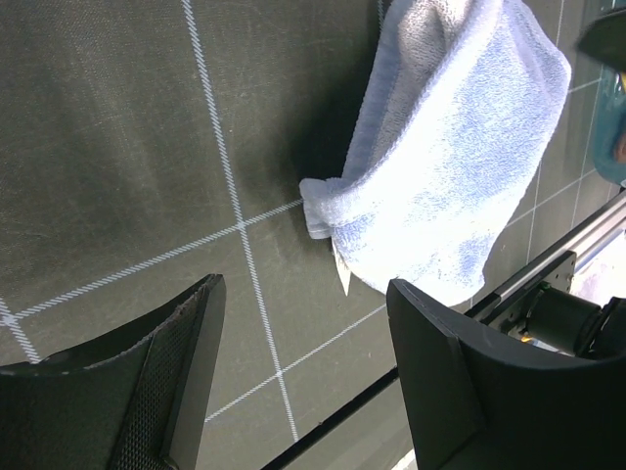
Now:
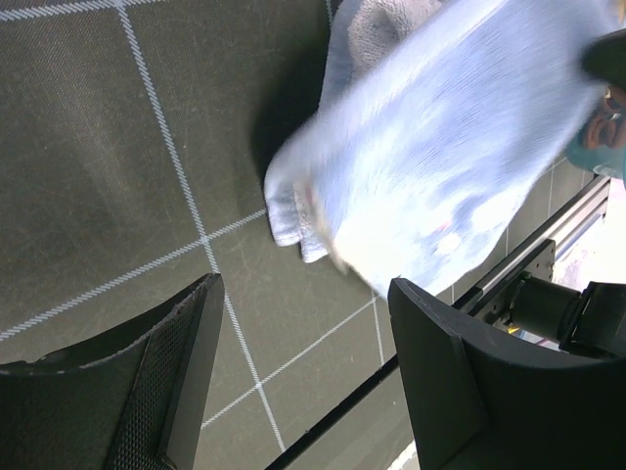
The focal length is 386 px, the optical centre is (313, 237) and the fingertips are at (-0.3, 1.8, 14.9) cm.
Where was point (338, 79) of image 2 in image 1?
[385, 75]
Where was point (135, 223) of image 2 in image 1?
[177, 204]
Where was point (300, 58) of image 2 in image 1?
[348, 52]
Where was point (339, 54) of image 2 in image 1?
[389, 50]
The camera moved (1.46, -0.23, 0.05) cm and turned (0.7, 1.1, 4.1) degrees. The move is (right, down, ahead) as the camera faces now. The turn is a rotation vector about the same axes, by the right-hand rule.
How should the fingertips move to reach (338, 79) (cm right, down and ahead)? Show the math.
Match in image 1: (385, 75)
Lens distortion: small
Without the rotation = (385, 75) rotated by (-0.7, -1.1, -4.1) degrees = (366, 77)
Parallax in x = 366 − 338 = 28 px
Pixels from centre = 366 − 313 = 53 px
Depth = (focal length × move right − pixels from centre × move ahead) ÷ parallax = (386 × 1.46 − 53 × 0.05) ÷ 28 = (563.56 − 2.65) ÷ 28 = 560.91 ÷ 28 = 20.0 cm
Right of the camera = (x − centre x) × depth ÷ focal length = (338 − 313) × 20.0 ÷ 386 = 1.3 cm
Down from the camera = (y − centre y) × depth ÷ focal length = (79 − 237) × 20.0 ÷ 386 = -8.2 cm
From the fingertips = (right, down, depth) − fingertips = (1.3, -8.2, 20.0) − (-0.3, 1.8, 14.9) = (1.6, -10.0, 5.1) cm
If I closed now, would that point be between the fingertips? no
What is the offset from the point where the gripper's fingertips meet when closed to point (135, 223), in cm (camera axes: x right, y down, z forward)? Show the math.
Match in image 1: (177, 204)
Lens distortion: small
Without the rotation = (177, 204) rotated by (-0.7, -1.1, -4.1) degrees = (167, 219)
Parallax in x = 167 − 135 = 32 px
Pixels from centre = 167 − 313 = -146 px
Depth = (focal length × move right − pixels from centre × move ahead) ÷ parallax = (386 × 1.46 − (-146) × 0.05) ÷ 32 = (563.56 − (-7.3)) ÷ 32 = 570.86 ÷ 32 = 17.8 cm
Right of the camera = (x − centre x) × depth ÷ focal length = (135 − 313) × 17.8 ÷ 386 = -8.2 cm
Down from the camera = (y − centre y) × depth ÷ focal length = (223 − 237) × 17.8 ÷ 386 = -0.6 cm
From the fingertips = (right, down, depth) − fingertips = (-8.2, -0.6, 17.8) − (-0.3, 1.8, 14.9) = (-7.9, -2.4, 2.9) cm
If I closed now, would that point be between the fingertips? no
